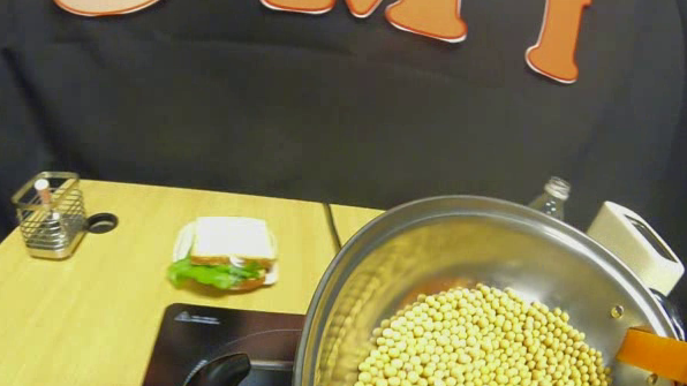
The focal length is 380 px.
### For this image, is the camera closer to the sandwich at (x=225, y=254) or not, when compared with the wooden tabletop at (x=28, y=353)? Answer in JSON.
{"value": false}

### Can you tell me which is farther away, the spot at (x=240, y=75) or the spot at (x=30, y=259)? Answer in JSON.
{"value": "spot at (x=240, y=75)"}

### I need to know if the spot at (x=5, y=23) is closer than 31 cm to the camera. Answer in JSON.
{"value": false}

### The spot at (x=13, y=219): more than 95 cm from the lens or not? Answer in JSON.
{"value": false}

### Of the spot at (x=233, y=272) and the spot at (x=337, y=168), which lies nearer to the camera? Answer in JSON.
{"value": "spot at (x=233, y=272)"}

### If you stretched a string from the wooden tabletop at (x=28, y=353) straight to the sandwich at (x=225, y=254), how long would it be (cm)? Round it. Answer in JSON.
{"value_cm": 28}

### Need depth of the spot at (x=271, y=263) from the camera. (Unit: cm) Round it. Answer in JSON.
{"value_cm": 46}

